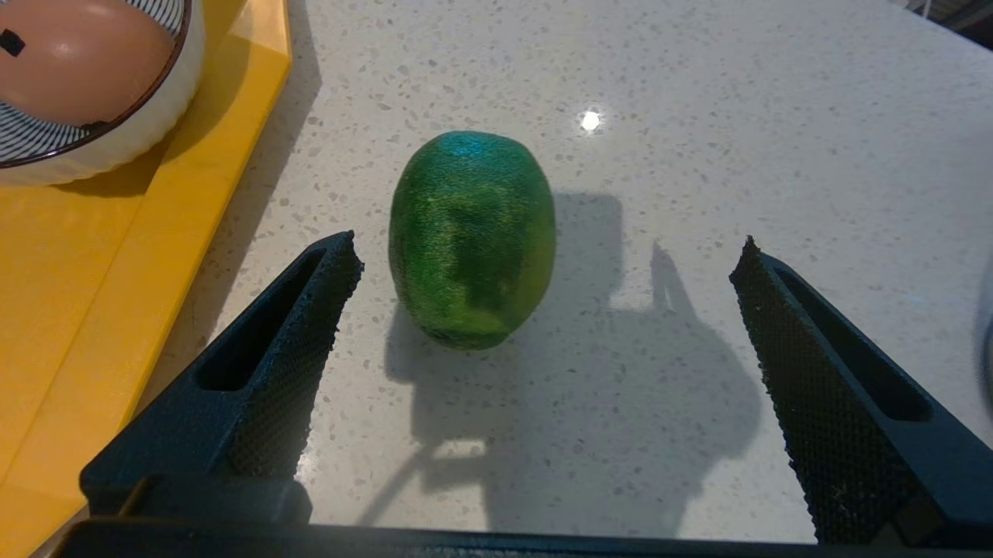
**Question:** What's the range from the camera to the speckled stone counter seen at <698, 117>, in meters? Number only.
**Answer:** 0.263

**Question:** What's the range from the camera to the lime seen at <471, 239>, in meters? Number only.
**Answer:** 0.169

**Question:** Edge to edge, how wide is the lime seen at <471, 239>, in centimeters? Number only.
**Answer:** 6.0

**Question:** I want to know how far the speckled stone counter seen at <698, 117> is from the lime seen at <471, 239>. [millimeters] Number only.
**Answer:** 164

